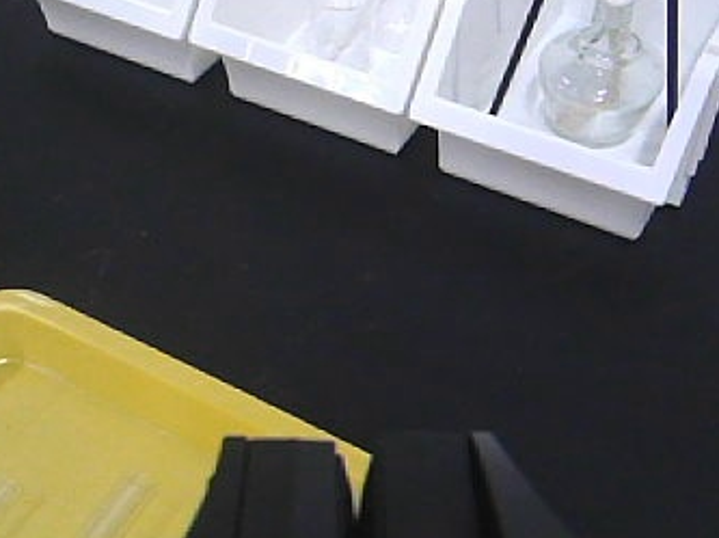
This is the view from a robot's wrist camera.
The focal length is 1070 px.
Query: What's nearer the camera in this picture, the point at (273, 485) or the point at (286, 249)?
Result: the point at (273, 485)
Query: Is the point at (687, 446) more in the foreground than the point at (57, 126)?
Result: yep
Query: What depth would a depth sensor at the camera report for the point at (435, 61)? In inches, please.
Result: 23.8 inches
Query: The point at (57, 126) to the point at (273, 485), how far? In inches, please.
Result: 24.7 inches
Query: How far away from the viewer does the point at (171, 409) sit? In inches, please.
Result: 20.2 inches
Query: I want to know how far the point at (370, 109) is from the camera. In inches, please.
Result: 25.5 inches
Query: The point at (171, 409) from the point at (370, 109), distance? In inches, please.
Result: 9.2 inches
